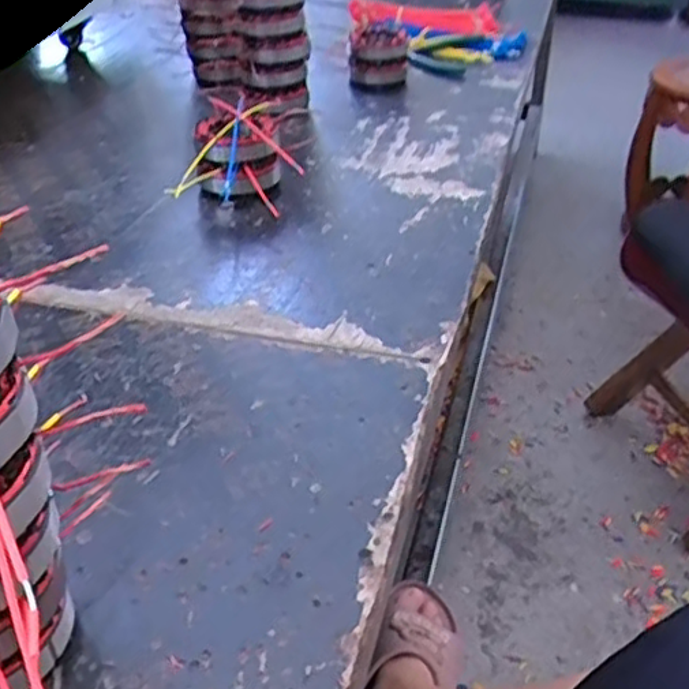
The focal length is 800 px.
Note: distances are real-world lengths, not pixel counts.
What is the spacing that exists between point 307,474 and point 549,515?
2.500 feet

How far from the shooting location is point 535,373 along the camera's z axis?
4.669 feet

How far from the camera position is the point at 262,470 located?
49.6 centimetres

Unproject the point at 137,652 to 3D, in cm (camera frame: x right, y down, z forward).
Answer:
(-10.2, 15.1, 39.3)

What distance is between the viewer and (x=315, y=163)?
0.911 m

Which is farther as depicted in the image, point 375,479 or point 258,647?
point 375,479

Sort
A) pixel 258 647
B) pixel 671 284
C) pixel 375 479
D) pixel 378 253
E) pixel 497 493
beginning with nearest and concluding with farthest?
pixel 258 647 < pixel 375 479 < pixel 378 253 < pixel 671 284 < pixel 497 493

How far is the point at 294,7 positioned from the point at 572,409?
76.3 cm

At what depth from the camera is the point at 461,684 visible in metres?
0.945

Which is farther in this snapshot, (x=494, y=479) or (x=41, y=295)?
(x=494, y=479)

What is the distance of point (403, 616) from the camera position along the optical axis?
0.785 meters

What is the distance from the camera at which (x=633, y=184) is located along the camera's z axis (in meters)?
1.813

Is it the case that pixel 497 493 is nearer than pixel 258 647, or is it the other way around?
pixel 258 647

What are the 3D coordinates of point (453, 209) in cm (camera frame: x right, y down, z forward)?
(10.8, -13.4, 78.9)

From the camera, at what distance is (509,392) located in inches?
53.71

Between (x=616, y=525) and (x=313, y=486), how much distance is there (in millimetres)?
789

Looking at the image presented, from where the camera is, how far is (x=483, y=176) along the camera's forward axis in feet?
2.766

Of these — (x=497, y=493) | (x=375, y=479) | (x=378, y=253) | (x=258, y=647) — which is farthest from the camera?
(x=497, y=493)

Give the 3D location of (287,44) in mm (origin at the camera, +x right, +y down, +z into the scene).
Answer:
(-72, -375, 997)

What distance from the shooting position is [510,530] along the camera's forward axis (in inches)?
44.81

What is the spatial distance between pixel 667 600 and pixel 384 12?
3.243ft

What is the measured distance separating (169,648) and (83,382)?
0.237m

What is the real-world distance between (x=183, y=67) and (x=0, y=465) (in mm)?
935
